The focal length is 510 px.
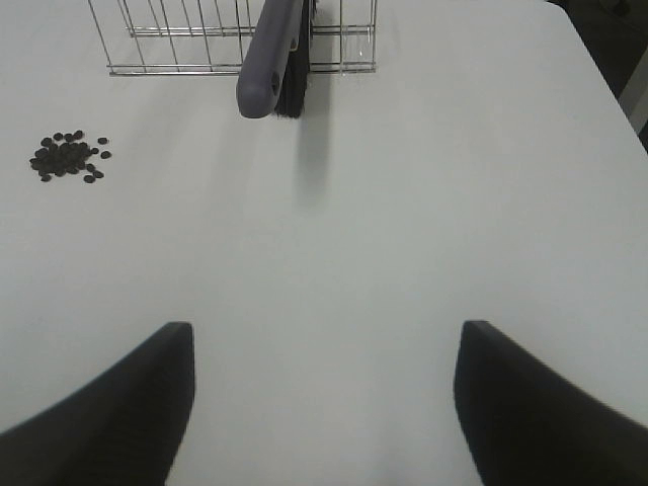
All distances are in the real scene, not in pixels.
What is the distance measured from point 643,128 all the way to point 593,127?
261 millimetres

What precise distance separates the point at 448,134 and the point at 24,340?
41.4 centimetres

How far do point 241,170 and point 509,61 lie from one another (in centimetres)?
34.4

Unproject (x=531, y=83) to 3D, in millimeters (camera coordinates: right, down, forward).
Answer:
(230, -158, 568)

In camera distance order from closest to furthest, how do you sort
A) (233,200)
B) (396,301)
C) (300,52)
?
(396,301), (233,200), (300,52)

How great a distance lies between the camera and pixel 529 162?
490 mm

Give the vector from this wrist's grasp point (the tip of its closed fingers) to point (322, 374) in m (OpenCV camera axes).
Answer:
(-0.001, 0.074, 0.239)

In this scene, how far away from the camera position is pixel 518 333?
379mm

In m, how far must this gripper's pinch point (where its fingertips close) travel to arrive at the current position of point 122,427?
0.052

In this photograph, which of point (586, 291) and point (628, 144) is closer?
point (586, 291)

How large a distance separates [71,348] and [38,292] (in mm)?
63

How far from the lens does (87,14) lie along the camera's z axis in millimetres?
659

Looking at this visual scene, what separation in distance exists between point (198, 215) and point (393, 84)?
26.7cm

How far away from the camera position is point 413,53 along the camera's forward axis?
1.991 feet

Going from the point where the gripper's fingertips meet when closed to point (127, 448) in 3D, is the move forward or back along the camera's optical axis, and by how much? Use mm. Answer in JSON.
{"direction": "back", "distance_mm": 38}

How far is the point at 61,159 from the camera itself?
1.622 ft

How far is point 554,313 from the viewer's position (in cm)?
38.9

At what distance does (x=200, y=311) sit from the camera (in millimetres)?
391

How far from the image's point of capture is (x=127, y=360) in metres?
0.095

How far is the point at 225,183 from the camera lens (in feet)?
1.557

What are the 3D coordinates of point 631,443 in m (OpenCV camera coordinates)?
(0.042, 0.030, 0.070)

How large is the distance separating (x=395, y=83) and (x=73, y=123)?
345 mm

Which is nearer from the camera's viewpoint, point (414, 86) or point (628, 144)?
point (628, 144)

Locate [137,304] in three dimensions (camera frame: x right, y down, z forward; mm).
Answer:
(-145, 61, 395)

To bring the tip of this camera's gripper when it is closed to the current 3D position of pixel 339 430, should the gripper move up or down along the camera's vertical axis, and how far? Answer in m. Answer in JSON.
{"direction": "down", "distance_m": 0.104}

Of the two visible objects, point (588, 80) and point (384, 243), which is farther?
point (588, 80)

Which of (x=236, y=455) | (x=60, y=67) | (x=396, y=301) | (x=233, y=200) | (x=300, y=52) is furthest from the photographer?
(x=60, y=67)
